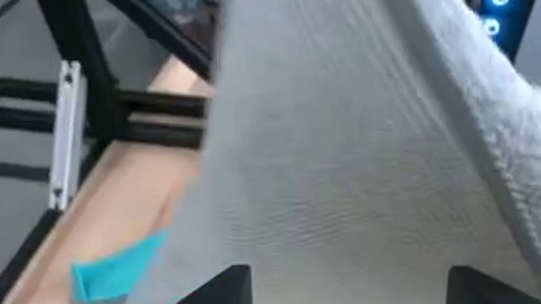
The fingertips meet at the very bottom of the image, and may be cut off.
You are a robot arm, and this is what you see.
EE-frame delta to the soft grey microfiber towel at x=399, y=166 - 0.3 inches to the right; 0.9 inches up; 0.6 inches forward
